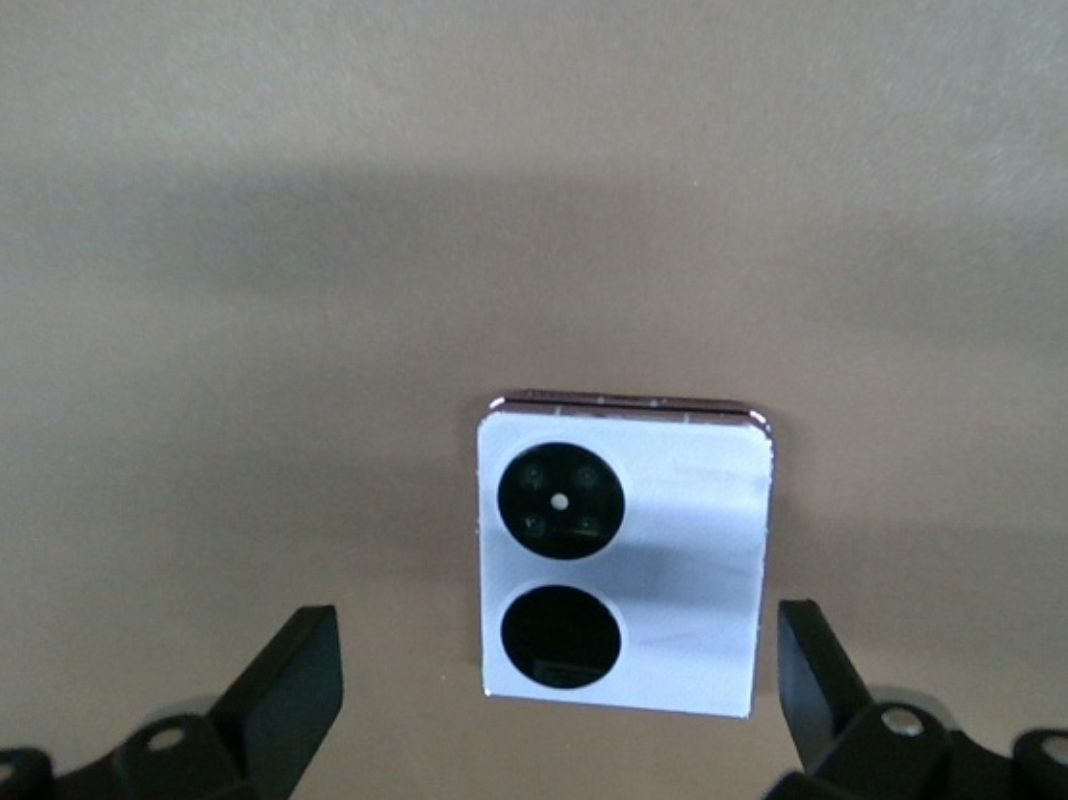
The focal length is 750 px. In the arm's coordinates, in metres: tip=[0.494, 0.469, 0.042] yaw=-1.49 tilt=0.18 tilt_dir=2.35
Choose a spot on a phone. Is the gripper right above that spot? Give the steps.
Phone: pixel (624, 504)
Going straight down, the gripper lands at: (577, 562)
Offset right in the picture ~ 0.012 m
Offset up in the picture ~ 0.016 m
Picture right, in the arm's axes = (cos(yaw), sin(yaw)) = (cos(-1.49), sin(-1.49)) = (0.081, -0.997)
Picture up, in the arm's axes = (-sin(yaw), cos(yaw)) = (0.997, 0.081)
Move = offset right * picture right + offset up * picture up = 0.012 * (0.081, -0.997) + 0.016 * (0.997, 0.081) = (0.017, -0.011) m
Target = tip + move = (0.494, 0.469) + (0.017, -0.011) = (0.511, 0.458) m
Distance to move = sqrt(0.017**2 + (-0.011)**2) = 0.02025 m
Lined up (within 0.02 m)? 0.02025 >= 0.02, so no
